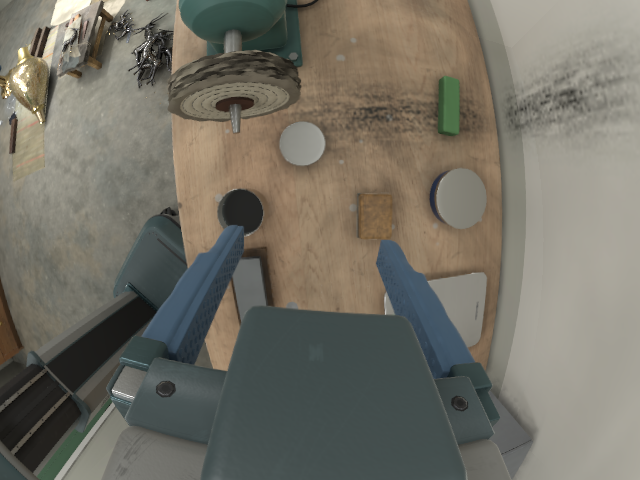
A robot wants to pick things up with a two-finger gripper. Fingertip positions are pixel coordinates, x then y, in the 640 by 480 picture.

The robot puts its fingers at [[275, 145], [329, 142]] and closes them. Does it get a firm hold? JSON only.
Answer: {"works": true}

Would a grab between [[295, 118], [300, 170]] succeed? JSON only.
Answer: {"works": true}

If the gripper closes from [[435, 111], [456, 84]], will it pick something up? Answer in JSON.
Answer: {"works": false, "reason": "slips"}

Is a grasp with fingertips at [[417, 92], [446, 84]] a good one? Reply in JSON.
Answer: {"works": false, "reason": "finger_hits_object"}

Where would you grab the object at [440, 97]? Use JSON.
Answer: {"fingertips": [[429, 104], [462, 105]]}

